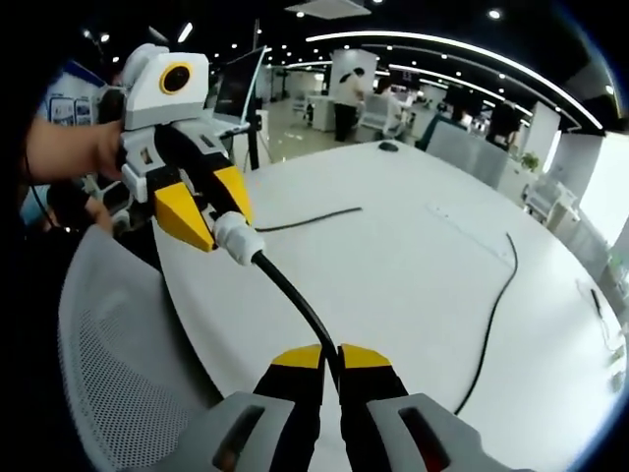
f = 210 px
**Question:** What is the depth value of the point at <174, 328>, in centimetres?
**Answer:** About 23.0 centimetres.

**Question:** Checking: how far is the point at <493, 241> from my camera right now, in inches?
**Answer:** About 17.1 inches.

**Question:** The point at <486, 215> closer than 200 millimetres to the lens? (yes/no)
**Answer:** No.

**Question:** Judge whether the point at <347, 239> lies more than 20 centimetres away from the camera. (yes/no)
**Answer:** Yes.

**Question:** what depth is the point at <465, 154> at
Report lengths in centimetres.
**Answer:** About 82.6 centimetres.

